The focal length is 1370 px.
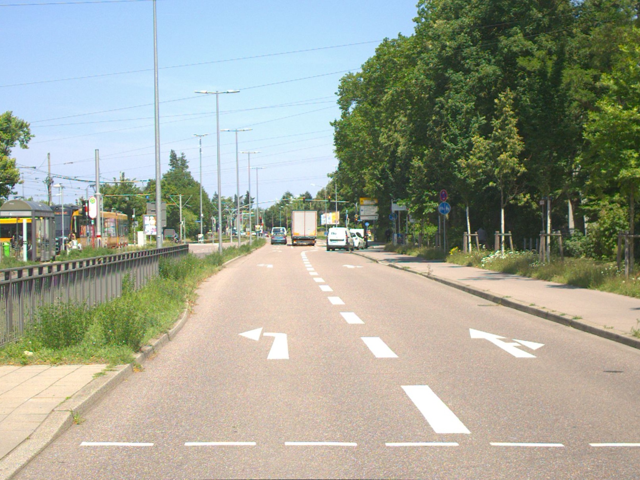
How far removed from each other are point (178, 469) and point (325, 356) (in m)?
7.76

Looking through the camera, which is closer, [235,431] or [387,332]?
[235,431]

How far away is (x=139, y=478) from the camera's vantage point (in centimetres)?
838

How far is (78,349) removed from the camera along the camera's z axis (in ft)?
48.8

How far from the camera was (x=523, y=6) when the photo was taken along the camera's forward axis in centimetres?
5827

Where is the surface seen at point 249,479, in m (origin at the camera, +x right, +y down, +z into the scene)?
(-0.43, 1.46, 8.38)

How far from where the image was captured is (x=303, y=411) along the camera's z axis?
1141 cm

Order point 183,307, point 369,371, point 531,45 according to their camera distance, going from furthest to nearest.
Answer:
point 531,45 → point 183,307 → point 369,371

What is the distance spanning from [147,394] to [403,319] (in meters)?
11.0

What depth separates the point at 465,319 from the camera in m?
23.1

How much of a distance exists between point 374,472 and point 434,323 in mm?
13725

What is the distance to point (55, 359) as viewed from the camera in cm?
1434

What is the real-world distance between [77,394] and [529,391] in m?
4.21

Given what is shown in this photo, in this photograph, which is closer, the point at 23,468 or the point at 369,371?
the point at 23,468

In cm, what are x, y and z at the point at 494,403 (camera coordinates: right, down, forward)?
(153, 142, 1204)

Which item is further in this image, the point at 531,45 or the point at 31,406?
the point at 531,45

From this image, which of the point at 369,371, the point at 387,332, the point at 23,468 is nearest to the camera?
the point at 23,468

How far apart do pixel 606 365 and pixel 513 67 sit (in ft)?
147

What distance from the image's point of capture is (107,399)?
11737 mm

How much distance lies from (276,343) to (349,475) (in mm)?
9899

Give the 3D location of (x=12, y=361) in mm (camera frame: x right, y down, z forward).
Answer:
(-3197, 1250, 14180)

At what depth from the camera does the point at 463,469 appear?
874 cm

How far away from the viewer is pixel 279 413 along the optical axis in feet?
37.0
